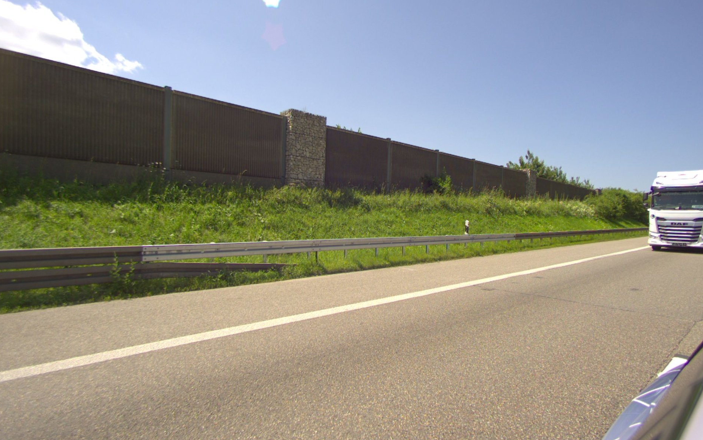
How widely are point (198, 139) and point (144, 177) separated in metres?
2.49

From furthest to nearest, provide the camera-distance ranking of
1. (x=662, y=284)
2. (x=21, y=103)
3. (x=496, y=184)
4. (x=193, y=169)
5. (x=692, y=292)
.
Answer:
(x=496, y=184) → (x=193, y=169) → (x=21, y=103) → (x=662, y=284) → (x=692, y=292)

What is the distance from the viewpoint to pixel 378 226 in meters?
16.6

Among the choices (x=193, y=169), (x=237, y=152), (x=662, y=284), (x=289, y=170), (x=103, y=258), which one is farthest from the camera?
(x=289, y=170)

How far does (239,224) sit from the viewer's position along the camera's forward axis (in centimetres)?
1271

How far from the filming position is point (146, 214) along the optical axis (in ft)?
35.8

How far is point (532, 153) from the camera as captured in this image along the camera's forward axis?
42937 mm

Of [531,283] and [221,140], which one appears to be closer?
[531,283]

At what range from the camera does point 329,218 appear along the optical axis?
50.4 ft

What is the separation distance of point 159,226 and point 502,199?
23.7 metres

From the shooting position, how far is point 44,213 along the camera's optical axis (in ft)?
30.5

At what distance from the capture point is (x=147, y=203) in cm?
1141

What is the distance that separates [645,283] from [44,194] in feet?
50.3

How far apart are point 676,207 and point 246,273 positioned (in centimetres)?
2027

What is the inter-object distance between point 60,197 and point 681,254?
22.5 m

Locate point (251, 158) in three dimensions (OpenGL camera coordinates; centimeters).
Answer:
(-424, 252, -1559)

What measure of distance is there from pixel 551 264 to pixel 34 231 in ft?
47.1

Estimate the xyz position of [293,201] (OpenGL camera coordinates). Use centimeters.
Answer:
(-236, 72, -1511)

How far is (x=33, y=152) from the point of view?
10.7 m

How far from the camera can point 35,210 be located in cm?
927

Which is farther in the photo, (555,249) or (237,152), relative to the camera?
(555,249)

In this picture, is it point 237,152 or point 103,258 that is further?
point 237,152

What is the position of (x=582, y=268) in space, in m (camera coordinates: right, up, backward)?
(6.83, -1.38, -11.00)
